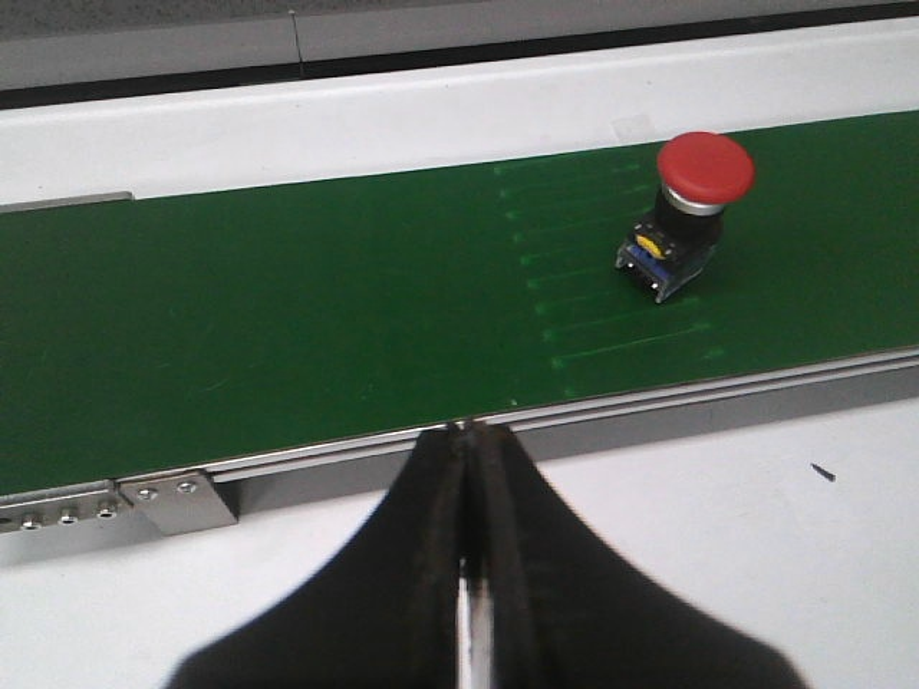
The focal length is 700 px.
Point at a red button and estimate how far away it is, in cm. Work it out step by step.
Position in the image: (704, 165)
Edges: (659, 168), (754, 168)
Span in pixels = 754 - 659 = 95 px
Physical span ≈ 3.7 cm
Distance from the camera = focal length · physical span / span in pixels = 700 · 3.7 / 95 = 27.3 cm
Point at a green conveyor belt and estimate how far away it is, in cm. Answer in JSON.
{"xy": [183, 330], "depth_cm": 32.1}
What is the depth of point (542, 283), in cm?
34.4
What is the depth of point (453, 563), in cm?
8.5
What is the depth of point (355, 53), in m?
0.52
